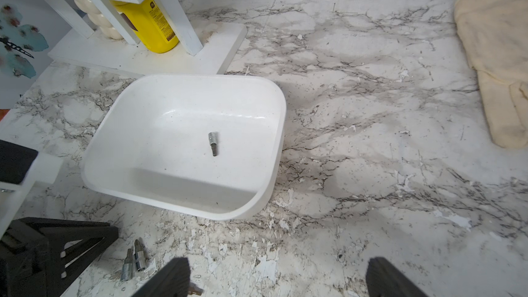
How far above or below the gripper's pointing line is the yellow bottle in the wrist camera image, in cm? Number only. Positive means up.
=> +12.3
Determine whether the glossy white storage box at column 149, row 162 is within 20 cm of the end-effector fingertips. (yes/no)
=> no
Is the yellow bottle to the gripper's left or to its right?
=> left
If we only count the gripper's forward direction, how far is the yellow bottle from the fingertips, in cm? Number only.
=> 31.4
